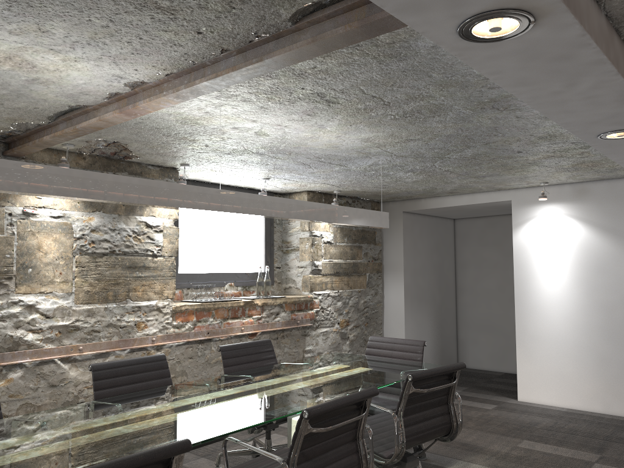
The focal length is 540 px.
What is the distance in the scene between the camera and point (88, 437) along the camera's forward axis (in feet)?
6.75

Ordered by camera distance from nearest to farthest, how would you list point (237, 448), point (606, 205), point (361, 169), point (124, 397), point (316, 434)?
point (316, 434) → point (124, 397) → point (237, 448) → point (361, 169) → point (606, 205)

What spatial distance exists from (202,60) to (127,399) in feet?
5.45

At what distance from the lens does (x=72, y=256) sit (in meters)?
3.65

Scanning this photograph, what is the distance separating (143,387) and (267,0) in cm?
230

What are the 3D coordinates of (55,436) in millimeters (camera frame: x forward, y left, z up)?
(2067, 982, -775)

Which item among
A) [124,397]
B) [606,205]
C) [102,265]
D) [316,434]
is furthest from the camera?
[606,205]

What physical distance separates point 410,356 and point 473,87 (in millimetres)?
2025

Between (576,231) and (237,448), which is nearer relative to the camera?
(237,448)

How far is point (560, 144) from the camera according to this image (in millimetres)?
3550

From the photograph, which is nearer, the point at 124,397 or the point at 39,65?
the point at 39,65

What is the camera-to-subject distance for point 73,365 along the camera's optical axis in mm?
3627

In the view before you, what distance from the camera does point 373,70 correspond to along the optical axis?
87.2 inches

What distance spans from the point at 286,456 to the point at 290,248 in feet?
10.8

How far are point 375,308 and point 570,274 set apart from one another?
2150mm

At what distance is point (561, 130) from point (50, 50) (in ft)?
8.95

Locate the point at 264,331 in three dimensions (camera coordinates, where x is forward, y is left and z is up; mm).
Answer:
(4944, 438, -895)

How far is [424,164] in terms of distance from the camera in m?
4.23

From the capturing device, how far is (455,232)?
742 centimetres

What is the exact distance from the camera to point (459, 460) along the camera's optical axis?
376cm

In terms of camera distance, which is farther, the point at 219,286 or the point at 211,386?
the point at 219,286

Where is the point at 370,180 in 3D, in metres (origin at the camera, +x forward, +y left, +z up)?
(4.94, -0.54, 0.49)

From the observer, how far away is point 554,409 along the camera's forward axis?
5.09 m
